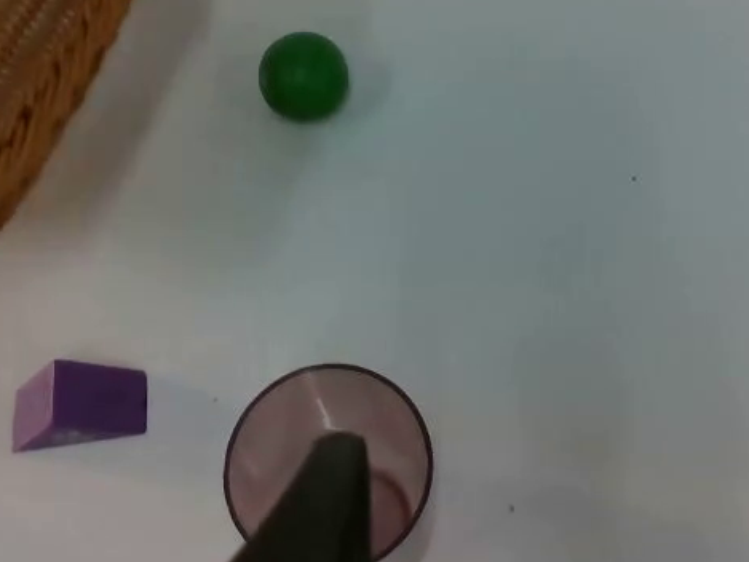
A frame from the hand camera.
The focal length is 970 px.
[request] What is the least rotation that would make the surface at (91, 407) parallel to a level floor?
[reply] about 49 deg
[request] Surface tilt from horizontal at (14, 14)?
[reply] about 6 deg
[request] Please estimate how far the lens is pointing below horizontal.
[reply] about 64 deg
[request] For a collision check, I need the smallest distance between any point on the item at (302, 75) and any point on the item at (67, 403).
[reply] about 14.1 cm
